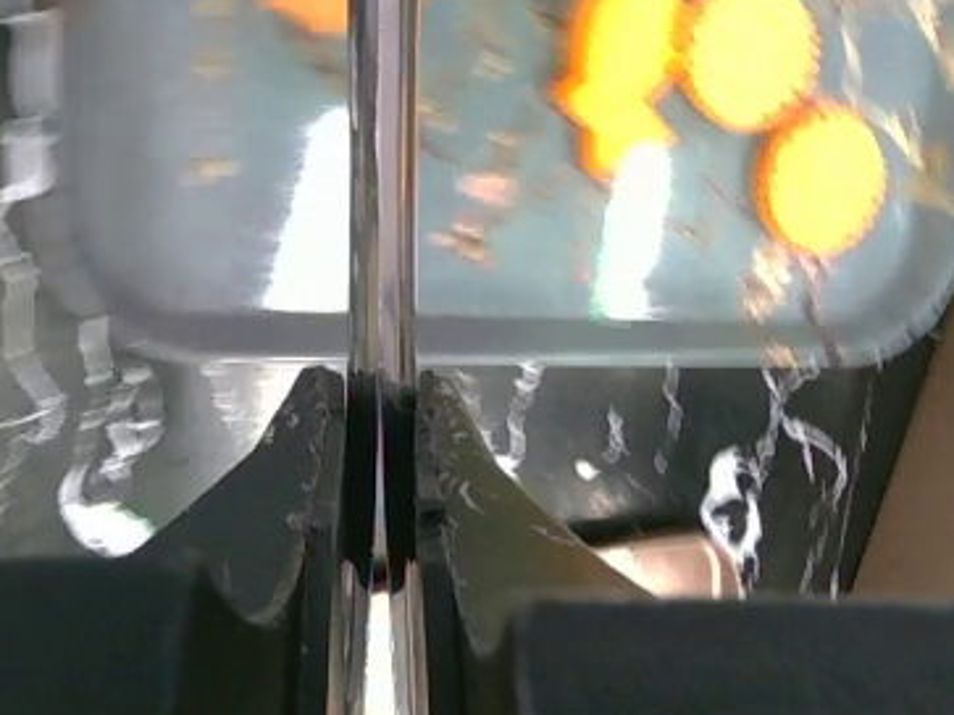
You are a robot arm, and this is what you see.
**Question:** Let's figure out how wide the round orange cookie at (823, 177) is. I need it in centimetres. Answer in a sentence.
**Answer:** In reality, the round orange cookie at (823, 177) is 4.9 centimetres wide.

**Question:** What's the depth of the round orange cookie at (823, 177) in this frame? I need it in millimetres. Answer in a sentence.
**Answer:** The estimated depth of the round orange cookie at (823, 177) from the camera is 339 millimetres.

